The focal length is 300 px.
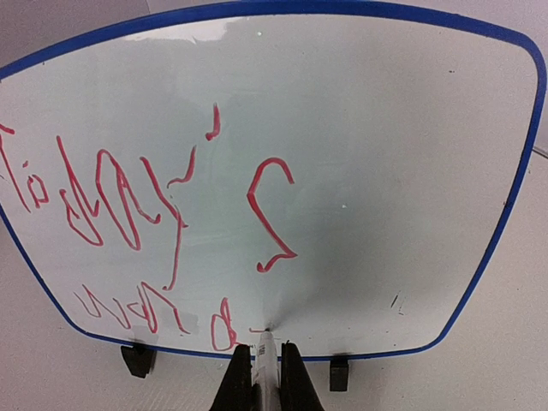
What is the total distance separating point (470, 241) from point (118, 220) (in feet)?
0.58

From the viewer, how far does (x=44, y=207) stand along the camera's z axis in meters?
0.13

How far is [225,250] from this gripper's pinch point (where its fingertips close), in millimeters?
59

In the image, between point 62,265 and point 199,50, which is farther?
point 62,265

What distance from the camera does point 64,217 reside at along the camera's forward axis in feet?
0.45

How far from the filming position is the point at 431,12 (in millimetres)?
74

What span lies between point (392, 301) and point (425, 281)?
0.02m

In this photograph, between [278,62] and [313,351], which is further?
[313,351]

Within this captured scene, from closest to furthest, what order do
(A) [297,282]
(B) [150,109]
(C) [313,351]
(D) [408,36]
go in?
(D) [408,36], (B) [150,109], (A) [297,282], (C) [313,351]

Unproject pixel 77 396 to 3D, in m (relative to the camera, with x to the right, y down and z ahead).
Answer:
(-0.172, 0.170, 0.191)

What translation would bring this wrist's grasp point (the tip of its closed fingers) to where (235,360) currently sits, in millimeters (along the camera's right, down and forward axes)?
(-12, -5, -13)

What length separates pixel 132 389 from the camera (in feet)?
0.65

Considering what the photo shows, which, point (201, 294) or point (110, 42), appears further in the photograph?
point (201, 294)

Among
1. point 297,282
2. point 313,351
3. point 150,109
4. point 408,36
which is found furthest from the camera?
point 313,351

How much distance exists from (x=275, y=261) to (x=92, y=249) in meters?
0.10

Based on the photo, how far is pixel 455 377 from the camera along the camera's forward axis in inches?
7.16

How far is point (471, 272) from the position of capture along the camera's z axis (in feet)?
0.45

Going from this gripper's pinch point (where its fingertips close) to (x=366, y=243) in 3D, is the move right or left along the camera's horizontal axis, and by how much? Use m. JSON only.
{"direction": "right", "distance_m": 0.044}

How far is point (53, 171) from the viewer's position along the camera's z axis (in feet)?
0.40

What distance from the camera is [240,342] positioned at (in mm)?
186

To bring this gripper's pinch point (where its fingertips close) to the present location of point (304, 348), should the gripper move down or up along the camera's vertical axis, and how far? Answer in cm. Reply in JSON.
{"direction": "down", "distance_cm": 4.5}

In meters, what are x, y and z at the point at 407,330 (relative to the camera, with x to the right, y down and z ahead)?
(0.093, 0.081, 0.170)

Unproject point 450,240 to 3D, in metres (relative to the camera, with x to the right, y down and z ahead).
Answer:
(0.091, 0.016, 0.127)

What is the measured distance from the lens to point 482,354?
18.8cm

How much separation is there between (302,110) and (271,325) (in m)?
0.13

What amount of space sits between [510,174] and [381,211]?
0.222 ft

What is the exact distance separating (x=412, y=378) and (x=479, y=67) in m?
0.22
